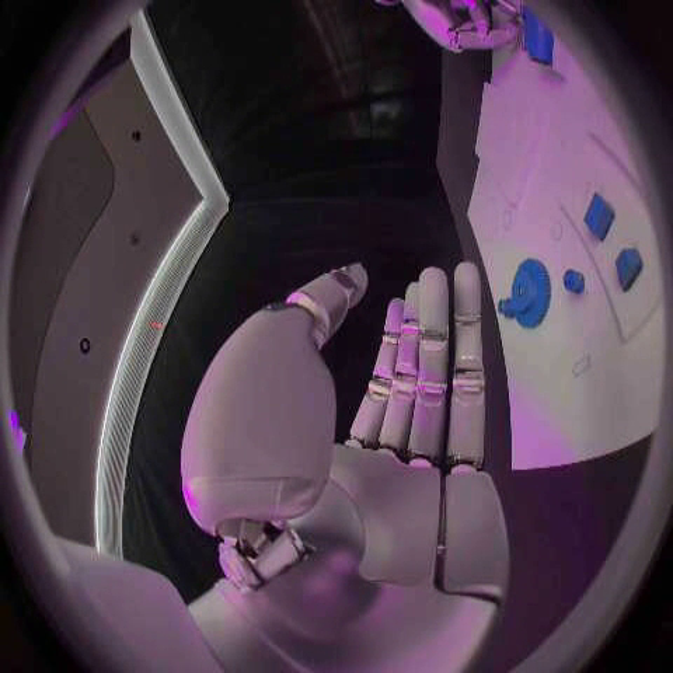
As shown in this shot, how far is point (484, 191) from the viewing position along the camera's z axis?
0.807 feet

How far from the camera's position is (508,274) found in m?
0.200

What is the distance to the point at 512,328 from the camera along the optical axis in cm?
18.8

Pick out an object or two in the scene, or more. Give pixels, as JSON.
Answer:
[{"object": "disc", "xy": [532, 289]}, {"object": "board", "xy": [561, 170]}]

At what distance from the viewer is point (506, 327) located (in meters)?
0.203

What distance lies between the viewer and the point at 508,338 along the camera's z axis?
0.651ft
